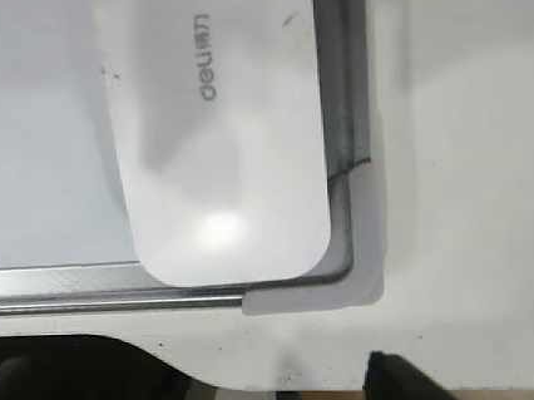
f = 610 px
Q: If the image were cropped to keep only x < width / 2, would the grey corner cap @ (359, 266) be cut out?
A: yes
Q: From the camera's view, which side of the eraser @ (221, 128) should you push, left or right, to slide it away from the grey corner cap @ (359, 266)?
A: right
